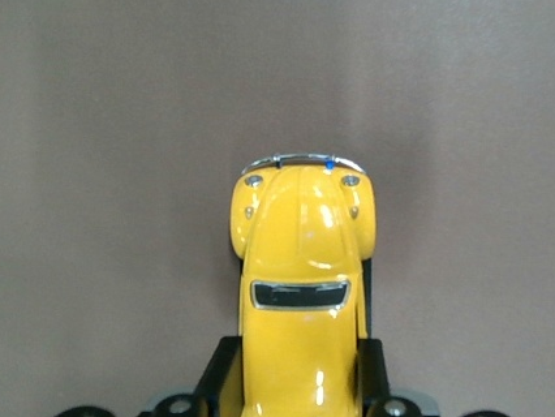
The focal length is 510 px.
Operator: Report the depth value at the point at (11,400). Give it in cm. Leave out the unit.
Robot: 20.2
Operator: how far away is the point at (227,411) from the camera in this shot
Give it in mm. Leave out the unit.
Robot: 142
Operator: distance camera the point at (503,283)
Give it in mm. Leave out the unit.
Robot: 174
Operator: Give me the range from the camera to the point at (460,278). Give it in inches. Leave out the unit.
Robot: 6.9
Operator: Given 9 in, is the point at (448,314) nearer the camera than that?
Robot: yes
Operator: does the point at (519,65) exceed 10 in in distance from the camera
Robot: no
